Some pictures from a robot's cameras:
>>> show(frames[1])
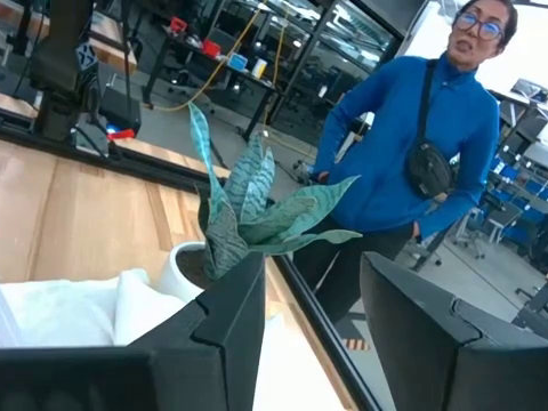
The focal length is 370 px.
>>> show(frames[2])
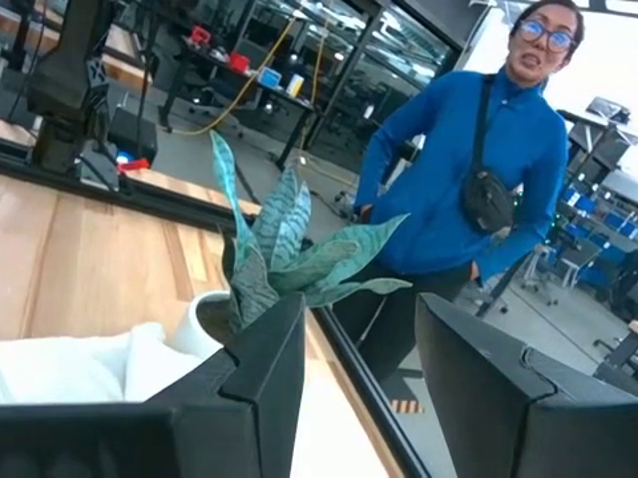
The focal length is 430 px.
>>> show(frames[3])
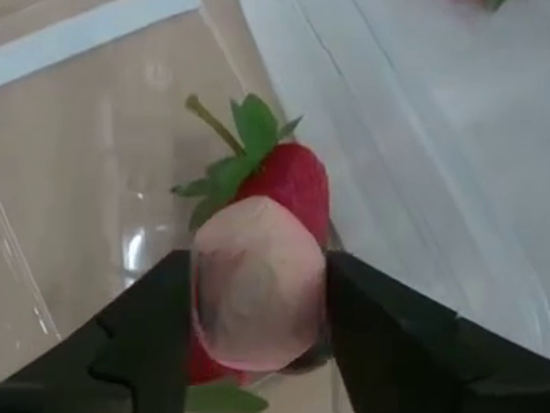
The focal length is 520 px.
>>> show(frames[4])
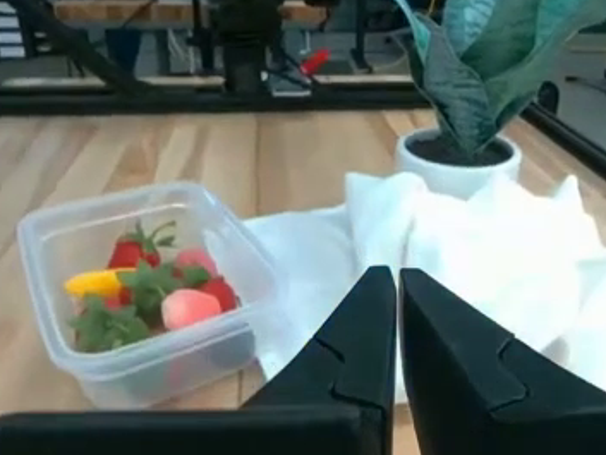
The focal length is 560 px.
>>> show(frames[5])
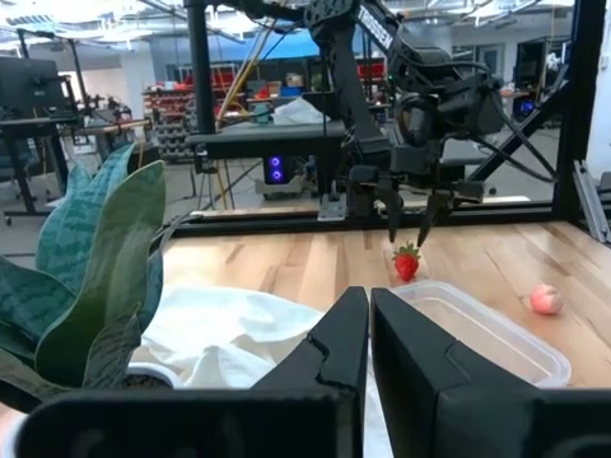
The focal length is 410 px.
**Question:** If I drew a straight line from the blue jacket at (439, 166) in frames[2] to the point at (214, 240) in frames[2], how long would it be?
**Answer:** 27.3 in.

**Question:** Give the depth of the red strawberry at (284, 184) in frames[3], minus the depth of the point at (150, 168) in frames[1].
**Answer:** -22.3 in.

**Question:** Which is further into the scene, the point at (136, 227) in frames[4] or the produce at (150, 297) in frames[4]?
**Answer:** The point at (136, 227) in frames[4].

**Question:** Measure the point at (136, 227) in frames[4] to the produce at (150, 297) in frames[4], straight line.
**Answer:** 3.4 in.

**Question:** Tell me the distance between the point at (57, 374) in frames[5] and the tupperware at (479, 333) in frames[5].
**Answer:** 13.0 in.

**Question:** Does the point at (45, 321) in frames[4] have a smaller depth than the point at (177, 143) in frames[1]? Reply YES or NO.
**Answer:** YES.

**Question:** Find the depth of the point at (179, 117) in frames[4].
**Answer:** 28.0 in.

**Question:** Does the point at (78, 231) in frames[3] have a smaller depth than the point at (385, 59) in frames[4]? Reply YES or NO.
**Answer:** YES.

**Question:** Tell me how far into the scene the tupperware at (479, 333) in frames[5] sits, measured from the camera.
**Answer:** 14.7 in.

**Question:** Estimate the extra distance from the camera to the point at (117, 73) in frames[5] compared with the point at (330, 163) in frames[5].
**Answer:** 137.9 in.

